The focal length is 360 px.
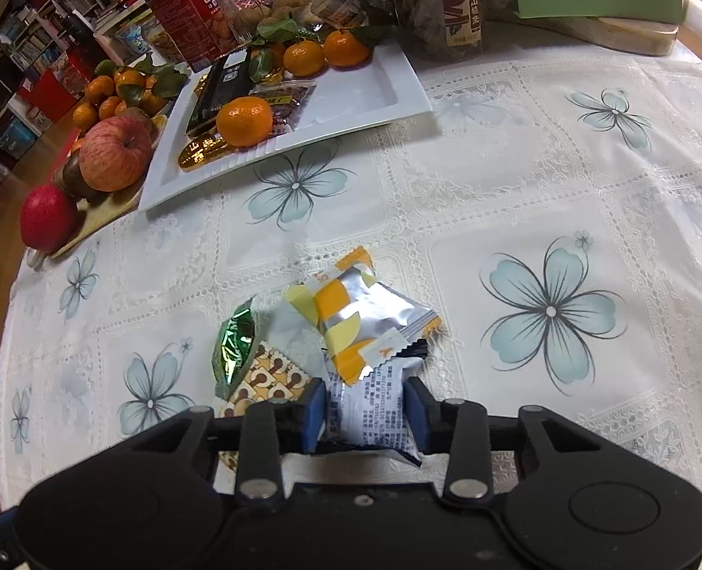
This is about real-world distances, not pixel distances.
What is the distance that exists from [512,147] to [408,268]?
11.3cm

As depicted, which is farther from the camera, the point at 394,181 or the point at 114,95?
the point at 114,95

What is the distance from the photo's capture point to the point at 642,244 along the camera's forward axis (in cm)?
15.7

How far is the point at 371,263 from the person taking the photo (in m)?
0.199

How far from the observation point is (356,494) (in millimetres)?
55

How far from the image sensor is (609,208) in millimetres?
172

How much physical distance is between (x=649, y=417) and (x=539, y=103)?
0.226m

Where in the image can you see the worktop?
(597, 186)

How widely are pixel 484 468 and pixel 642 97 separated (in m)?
0.331

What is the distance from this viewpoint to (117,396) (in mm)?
215

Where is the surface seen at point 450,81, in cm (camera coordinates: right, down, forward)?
(7.9, -16.6, 25.0)

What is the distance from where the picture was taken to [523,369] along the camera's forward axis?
6.08 inches

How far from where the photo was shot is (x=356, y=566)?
0.039m

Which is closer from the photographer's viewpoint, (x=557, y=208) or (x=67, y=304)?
(x=557, y=208)

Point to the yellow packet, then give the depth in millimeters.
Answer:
(357, 315), 169 millimeters

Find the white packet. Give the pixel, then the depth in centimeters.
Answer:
[371, 406], 13.3 centimeters

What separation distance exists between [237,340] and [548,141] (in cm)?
23.3

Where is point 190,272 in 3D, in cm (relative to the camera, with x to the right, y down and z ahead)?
(-11.3, -0.9, 23.6)

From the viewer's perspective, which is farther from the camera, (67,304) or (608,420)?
(67,304)

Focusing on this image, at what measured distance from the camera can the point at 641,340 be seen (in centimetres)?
13.9
